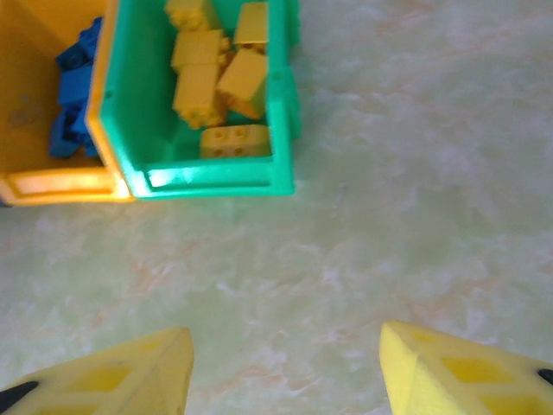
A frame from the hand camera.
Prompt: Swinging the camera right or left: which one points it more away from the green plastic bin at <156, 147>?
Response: Right

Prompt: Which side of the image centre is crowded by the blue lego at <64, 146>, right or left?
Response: Left

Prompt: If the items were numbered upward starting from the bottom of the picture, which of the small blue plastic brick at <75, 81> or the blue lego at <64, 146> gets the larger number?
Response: The small blue plastic brick

